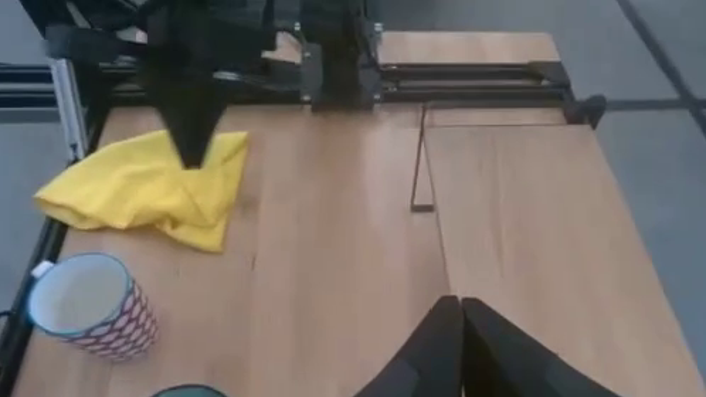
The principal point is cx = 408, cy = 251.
Operator: How is the mug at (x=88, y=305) positioned relative to the gripper's fingertips? Answer with x, y, z in cm, where the camera axes are x right, y down, z forward.
Robot: (-29.9, 3.3, 30.5)
